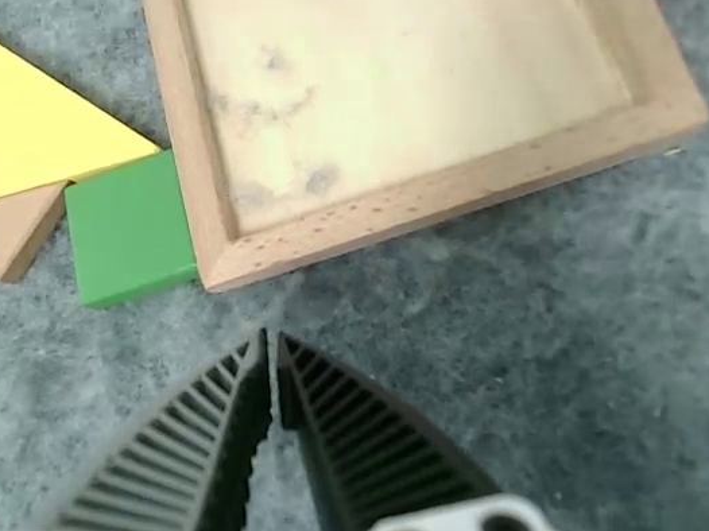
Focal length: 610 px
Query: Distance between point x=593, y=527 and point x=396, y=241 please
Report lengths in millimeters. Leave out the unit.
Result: 72
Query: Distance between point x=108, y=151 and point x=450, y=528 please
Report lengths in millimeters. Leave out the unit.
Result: 138
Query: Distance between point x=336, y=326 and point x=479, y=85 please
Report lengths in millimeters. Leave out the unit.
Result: 66
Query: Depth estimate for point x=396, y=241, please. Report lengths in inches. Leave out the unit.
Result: 5.6
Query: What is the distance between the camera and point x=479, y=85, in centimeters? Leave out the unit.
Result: 14.5
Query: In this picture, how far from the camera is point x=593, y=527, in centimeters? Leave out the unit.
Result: 12.7
